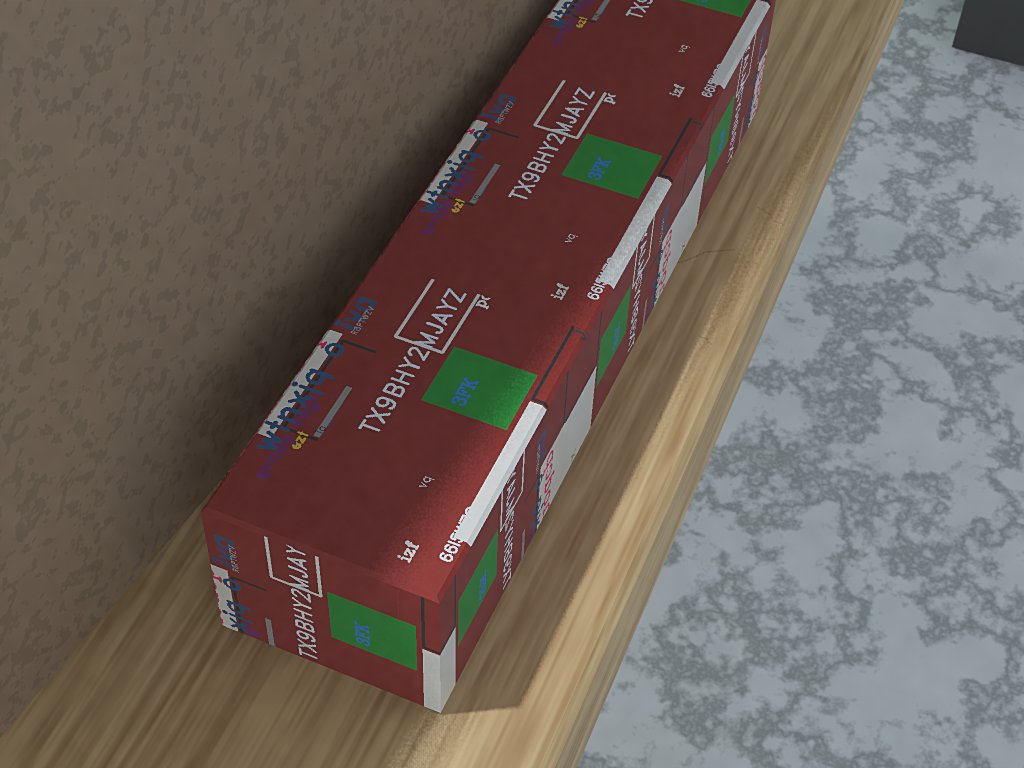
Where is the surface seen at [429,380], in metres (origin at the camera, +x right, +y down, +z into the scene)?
(-0.015, -0.001, 0.299)

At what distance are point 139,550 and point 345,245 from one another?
7.5 centimetres

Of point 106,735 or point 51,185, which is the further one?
point 106,735

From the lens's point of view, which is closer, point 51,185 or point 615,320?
point 51,185

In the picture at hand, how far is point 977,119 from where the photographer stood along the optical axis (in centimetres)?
162.1

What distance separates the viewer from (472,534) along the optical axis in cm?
27.7

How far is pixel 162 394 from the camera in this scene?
294mm

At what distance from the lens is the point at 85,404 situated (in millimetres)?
272

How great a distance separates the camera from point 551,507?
0.326 m

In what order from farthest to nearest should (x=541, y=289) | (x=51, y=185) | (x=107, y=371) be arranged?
1. (x=541, y=289)
2. (x=107, y=371)
3. (x=51, y=185)

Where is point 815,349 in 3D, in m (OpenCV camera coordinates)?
(0.259, -0.029, 1.414)

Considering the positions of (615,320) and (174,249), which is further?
(615,320)

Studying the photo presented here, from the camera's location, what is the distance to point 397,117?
1.102 feet

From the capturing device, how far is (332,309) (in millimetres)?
344

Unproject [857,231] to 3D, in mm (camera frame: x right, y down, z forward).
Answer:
(315, -139, 1511)

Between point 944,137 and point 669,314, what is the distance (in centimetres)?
131.7

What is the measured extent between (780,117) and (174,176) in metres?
0.185

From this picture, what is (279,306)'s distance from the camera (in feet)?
1.055

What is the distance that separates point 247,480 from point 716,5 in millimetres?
165

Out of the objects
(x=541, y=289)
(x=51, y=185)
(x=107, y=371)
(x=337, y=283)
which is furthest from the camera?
(x=337, y=283)

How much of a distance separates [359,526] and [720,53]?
14.8cm

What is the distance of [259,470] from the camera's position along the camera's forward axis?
284 millimetres

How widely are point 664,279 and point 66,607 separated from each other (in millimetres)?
146
